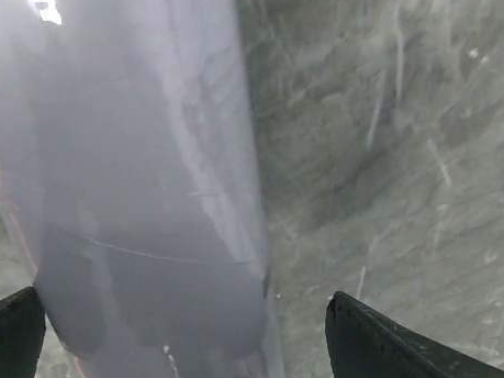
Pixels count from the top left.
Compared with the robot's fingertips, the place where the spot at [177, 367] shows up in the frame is lower.
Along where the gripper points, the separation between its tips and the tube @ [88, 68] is 0.7 cm.
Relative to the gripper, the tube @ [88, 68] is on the left.
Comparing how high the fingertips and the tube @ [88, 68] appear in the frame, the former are lower.
